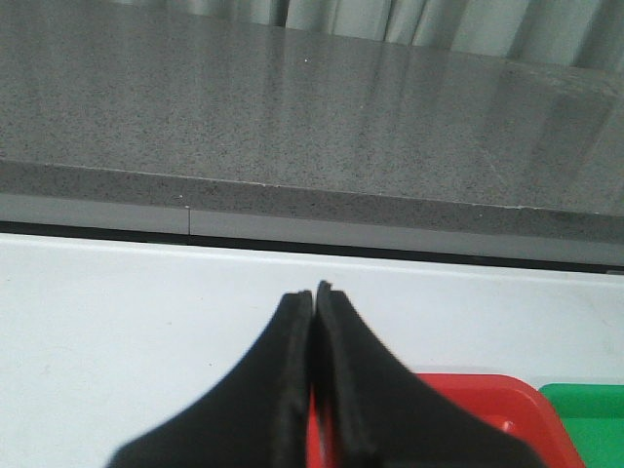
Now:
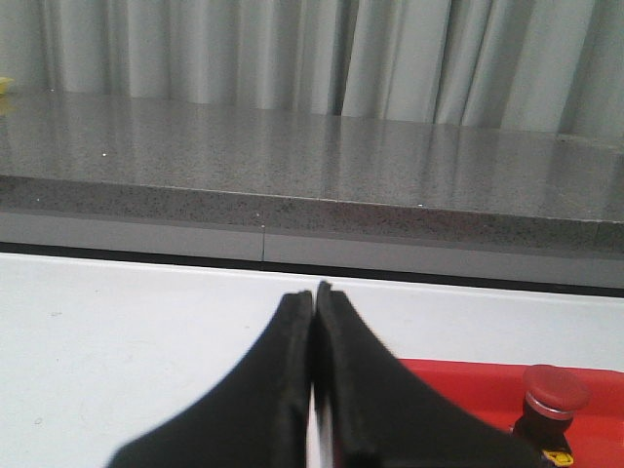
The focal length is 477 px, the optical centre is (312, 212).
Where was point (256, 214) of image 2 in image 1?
[179, 195]
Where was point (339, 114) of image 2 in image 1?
[283, 25]
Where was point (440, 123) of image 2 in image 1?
[390, 41]
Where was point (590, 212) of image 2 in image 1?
[514, 192]
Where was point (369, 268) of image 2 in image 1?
[297, 243]
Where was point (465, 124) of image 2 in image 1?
[416, 43]
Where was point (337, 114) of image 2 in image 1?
[281, 25]
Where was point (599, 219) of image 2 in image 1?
[521, 205]
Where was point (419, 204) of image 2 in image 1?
[350, 187]
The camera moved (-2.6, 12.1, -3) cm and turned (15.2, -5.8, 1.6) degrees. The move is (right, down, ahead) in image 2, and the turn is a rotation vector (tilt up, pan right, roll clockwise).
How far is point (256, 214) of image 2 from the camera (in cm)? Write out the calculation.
In image 1: (179, 195)
Lens distortion: small
Without the rotation = (179, 195) rotated by (-15.2, 5.8, -1.6) degrees = (229, 326)
Shift in y = 326 - 214 = 112 px
Pixels from centre = 326 - 212 = 114 px
Depth = (focal length * move down - pixels from centre * move ahead) / shift = (477 * 12.1 - 114 * (-3)) / 112 = (5771.7 - (-342)) / 112 = 6113.7 / 112 = 54.6 cm
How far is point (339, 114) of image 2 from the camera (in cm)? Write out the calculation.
In image 1: (283, 25)
Lens distortion: small
Without the rotation = (283, 25) rotated by (-15.2, 5.8, -1.6) degrees = (329, 161)
Shift in y = 161 - 114 = 47 px
Pixels from centre = 161 - 212 = -51 px
Depth = (focal length * move down - pixels from centre * move ahead) / shift = (477 * 12.1 - (-51) * (-3)) / 47 = (5771.7 - 153) / 47 = 5618.7 / 47 = 119.5 cm
